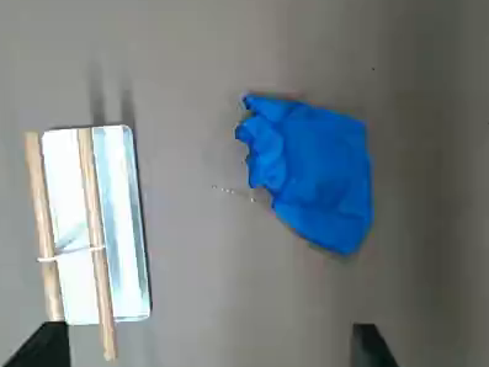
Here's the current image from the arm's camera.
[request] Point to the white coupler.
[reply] no white coupler in view
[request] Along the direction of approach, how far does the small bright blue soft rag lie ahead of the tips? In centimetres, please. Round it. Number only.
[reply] 40
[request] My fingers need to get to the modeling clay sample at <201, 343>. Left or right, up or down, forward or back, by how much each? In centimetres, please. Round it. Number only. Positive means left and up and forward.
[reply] modeling clay sample not found
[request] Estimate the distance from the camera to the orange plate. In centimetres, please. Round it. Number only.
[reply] no orange plate visible
